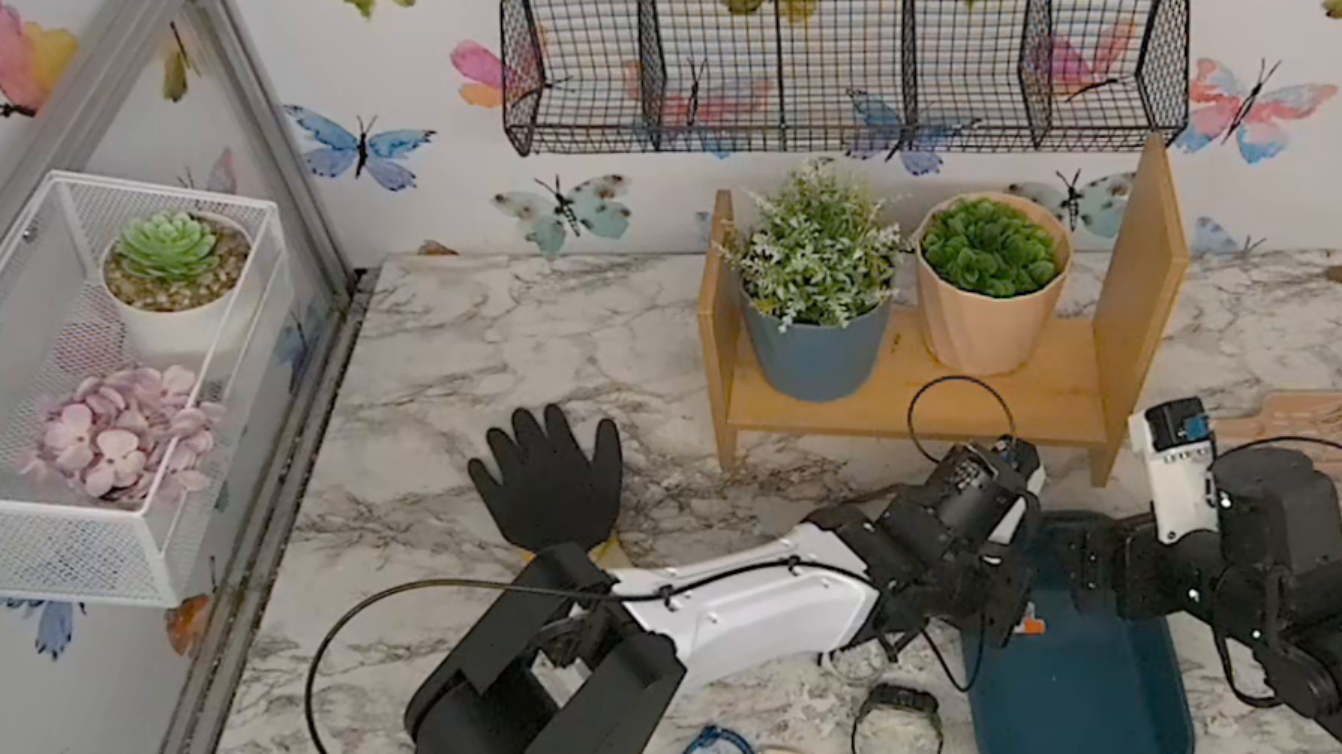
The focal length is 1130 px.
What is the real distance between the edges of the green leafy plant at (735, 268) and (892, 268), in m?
0.133
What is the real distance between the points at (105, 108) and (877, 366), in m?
0.647
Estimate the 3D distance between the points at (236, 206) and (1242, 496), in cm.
67.8
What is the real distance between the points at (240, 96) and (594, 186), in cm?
33.9
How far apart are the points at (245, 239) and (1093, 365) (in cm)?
71.0
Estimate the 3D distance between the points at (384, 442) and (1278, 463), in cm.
81.6
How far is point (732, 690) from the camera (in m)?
0.933
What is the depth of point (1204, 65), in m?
1.095
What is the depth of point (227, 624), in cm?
103.2
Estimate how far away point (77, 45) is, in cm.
85.0
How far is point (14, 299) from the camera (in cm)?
72.7
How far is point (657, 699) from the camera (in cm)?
50.1
